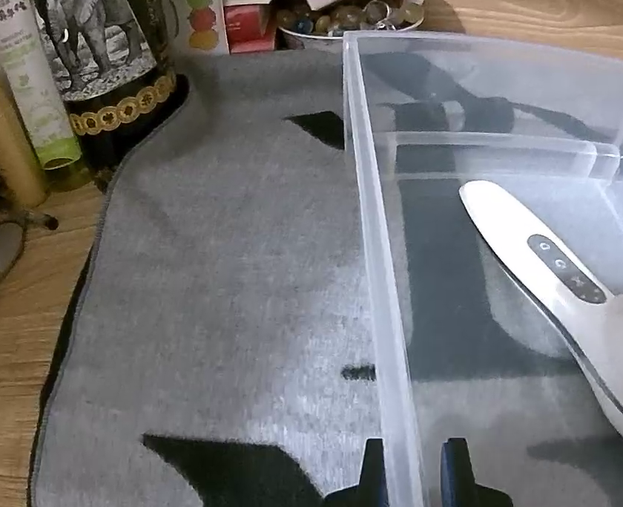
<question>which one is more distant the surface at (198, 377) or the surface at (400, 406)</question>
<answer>the surface at (198, 377)</answer>
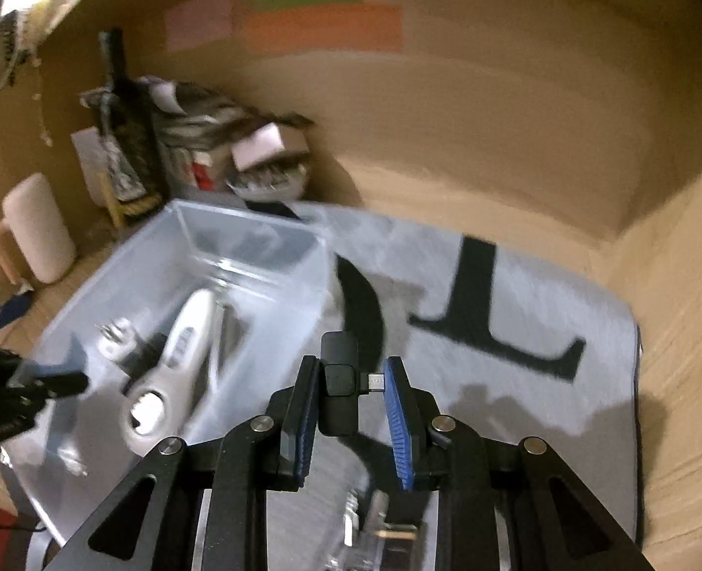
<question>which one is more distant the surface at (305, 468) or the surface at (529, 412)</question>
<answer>the surface at (529, 412)</answer>
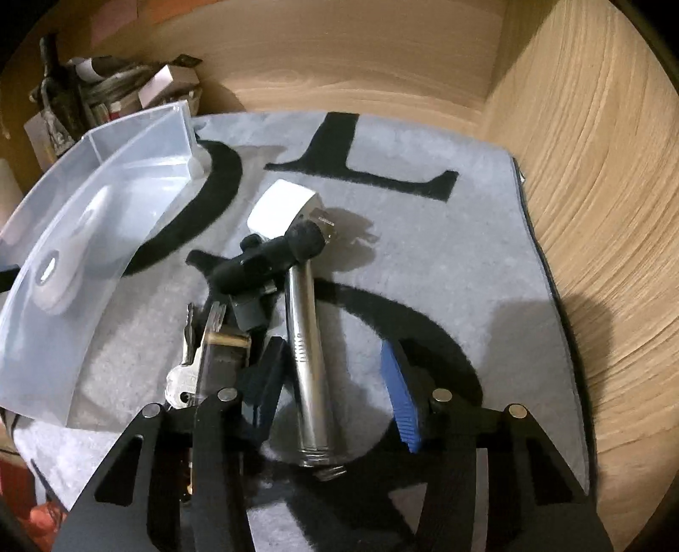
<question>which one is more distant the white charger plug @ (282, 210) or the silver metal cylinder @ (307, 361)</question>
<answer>the white charger plug</answer>
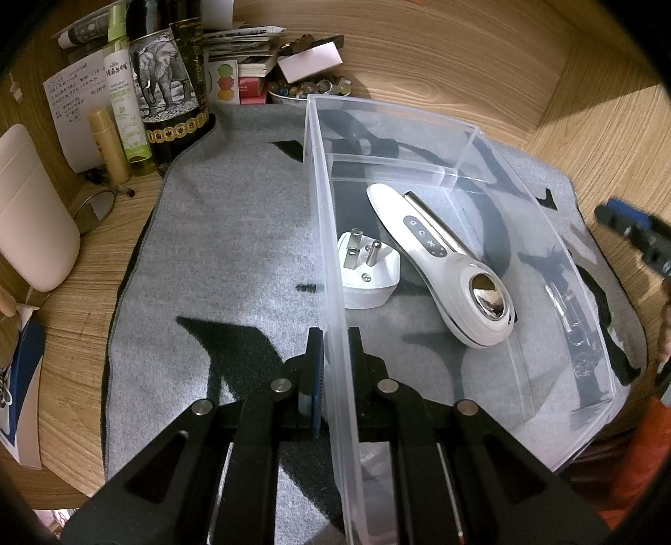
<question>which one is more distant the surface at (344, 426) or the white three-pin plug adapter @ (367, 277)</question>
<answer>the white three-pin plug adapter @ (367, 277)</answer>
